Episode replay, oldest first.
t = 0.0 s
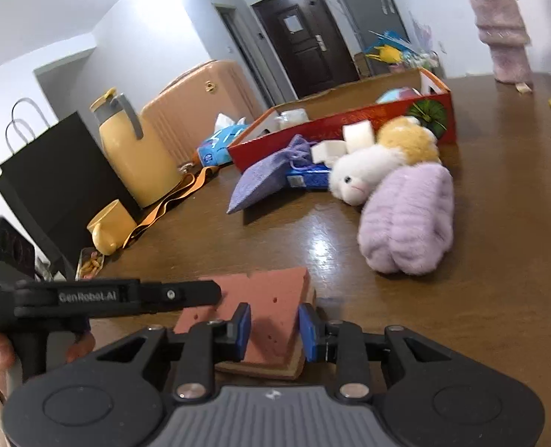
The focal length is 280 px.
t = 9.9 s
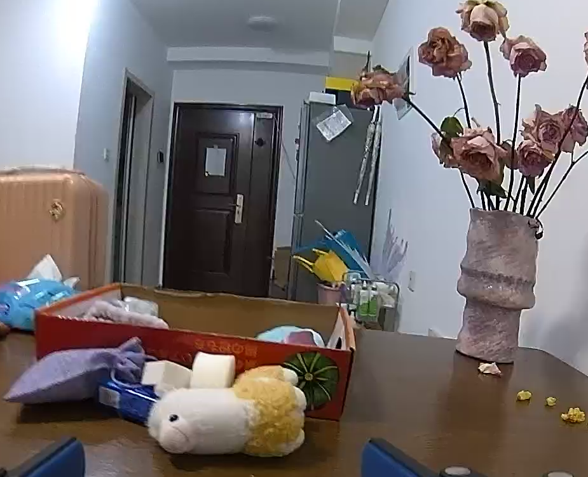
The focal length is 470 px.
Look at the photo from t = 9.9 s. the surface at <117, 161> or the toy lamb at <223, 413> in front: toy lamb at <223, 413>
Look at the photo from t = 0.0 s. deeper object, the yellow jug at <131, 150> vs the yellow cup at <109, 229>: yellow jug
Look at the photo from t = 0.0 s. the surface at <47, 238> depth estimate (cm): 43.5
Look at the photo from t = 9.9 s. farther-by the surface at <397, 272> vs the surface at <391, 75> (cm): 178.9
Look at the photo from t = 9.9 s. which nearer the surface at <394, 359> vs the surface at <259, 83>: surface at <394, 359>
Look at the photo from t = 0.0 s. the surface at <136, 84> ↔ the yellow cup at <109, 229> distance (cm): 319.0
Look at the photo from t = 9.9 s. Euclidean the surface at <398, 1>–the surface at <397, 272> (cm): 166.2
